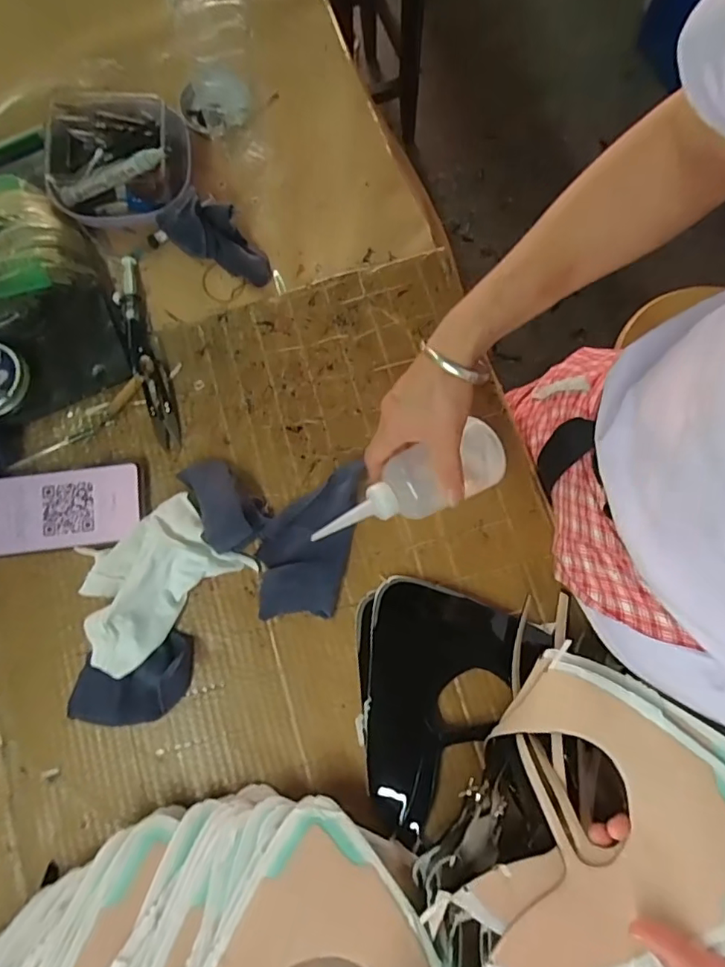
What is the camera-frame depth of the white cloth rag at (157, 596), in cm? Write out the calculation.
Edge pixels: (99, 671), (242, 554)
Physical span across the view ≈ 16.4 cm
Span in the image = sqrt((242 - 99)^2 + (671 - 554)^2) = 185 px
Focal length ≈ 530 px
Distance = focal length * physical span / span in the image = 530 * 16.4 / 185 = 47.0 cm
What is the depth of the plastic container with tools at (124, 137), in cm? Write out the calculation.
Edge pixels: (45, 161), (191, 161)
Physical span across the view ≈ 14.8 cm
Span in the image = 191 - 45 = 146 px
Distance = focal length * physical span / span in the image = 530 * 14.8 / 146 = 53.7 cm
